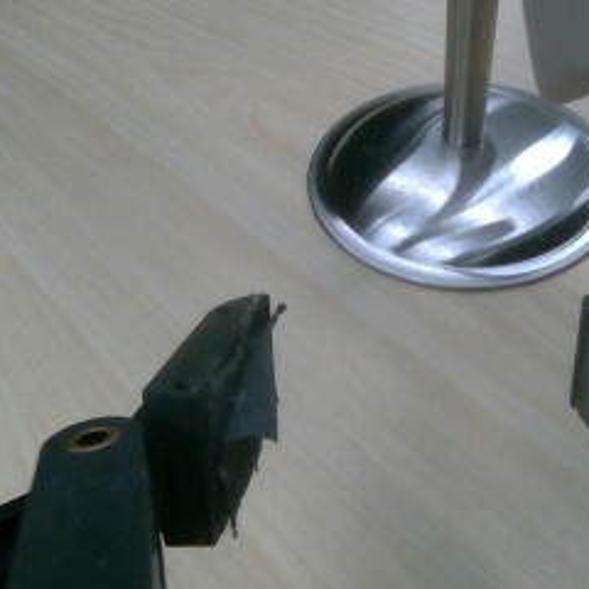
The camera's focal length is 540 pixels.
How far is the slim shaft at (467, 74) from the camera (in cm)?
22.1
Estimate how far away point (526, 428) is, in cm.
18.1
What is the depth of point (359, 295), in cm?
21.9
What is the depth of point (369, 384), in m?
0.194
